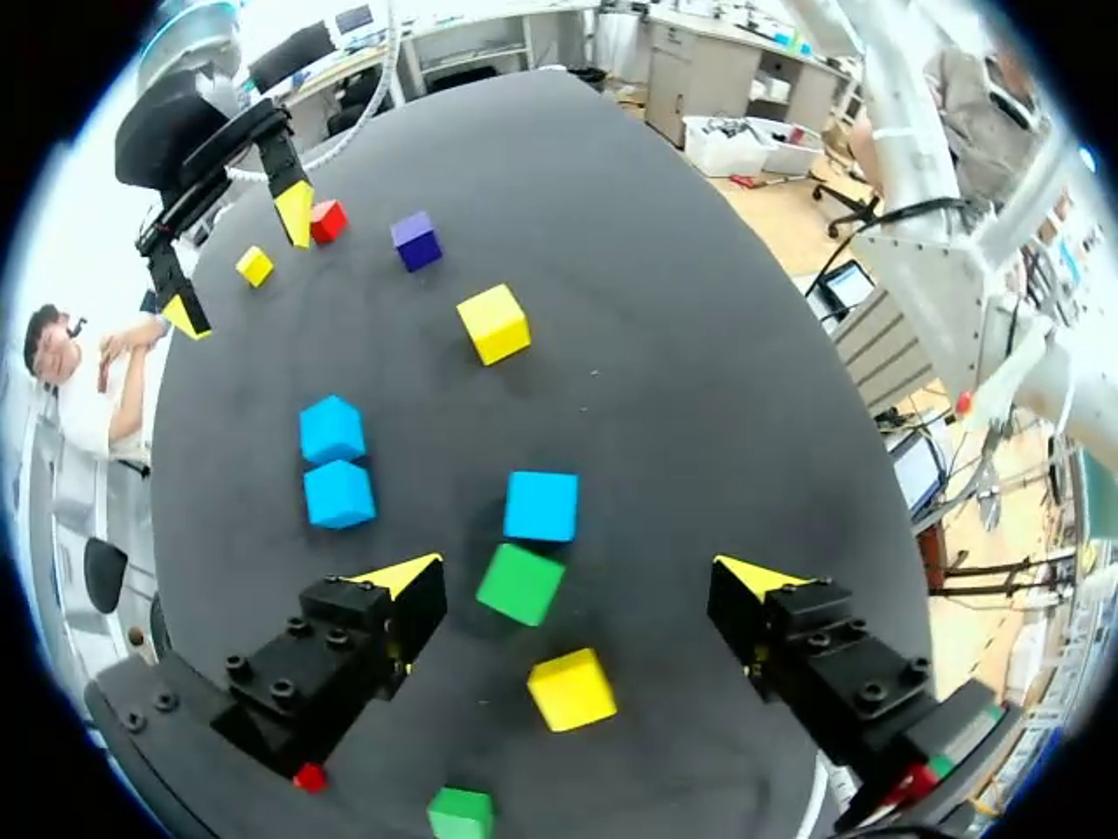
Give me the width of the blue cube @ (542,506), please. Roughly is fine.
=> About 3 cm.
